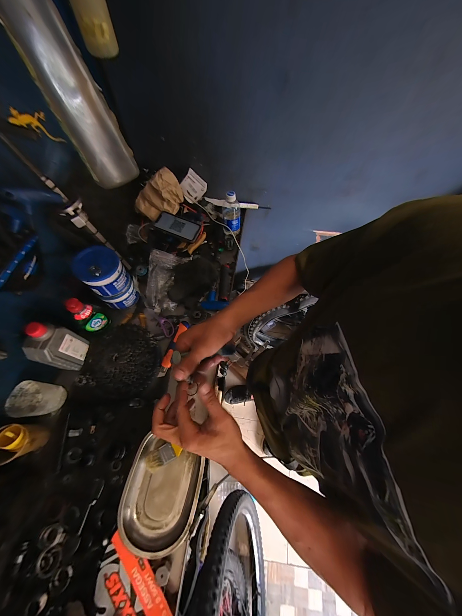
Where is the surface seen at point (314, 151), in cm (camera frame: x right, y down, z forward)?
(25.9, -48.7, 63.5)

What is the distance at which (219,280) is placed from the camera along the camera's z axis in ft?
2.279

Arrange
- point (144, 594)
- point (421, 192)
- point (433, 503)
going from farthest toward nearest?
point (421, 192)
point (144, 594)
point (433, 503)

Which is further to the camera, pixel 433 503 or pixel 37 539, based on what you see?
pixel 37 539

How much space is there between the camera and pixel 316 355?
285 millimetres

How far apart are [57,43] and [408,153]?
85.7cm

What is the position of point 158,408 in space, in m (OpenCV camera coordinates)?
(-0.115, 0.158, 0.321)

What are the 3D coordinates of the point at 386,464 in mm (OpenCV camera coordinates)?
(142, 144, 187)

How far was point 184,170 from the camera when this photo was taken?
0.764m

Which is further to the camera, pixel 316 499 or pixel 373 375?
pixel 316 499

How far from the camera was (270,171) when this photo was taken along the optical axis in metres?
0.726

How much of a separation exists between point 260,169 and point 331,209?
334 mm

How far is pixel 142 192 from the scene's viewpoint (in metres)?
0.673

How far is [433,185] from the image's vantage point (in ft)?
2.290

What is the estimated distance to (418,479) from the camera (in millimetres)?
163

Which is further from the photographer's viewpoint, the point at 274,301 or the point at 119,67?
the point at 119,67

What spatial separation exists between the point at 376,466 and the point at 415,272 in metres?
0.186

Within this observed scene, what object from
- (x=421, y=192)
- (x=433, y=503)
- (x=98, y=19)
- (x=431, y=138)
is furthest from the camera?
(x=421, y=192)

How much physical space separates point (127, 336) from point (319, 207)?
2.802ft

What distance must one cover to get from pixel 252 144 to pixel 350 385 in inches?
28.61

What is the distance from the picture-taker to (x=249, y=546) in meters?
1.046

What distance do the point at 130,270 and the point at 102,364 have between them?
289 millimetres

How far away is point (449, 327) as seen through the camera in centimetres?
16.1
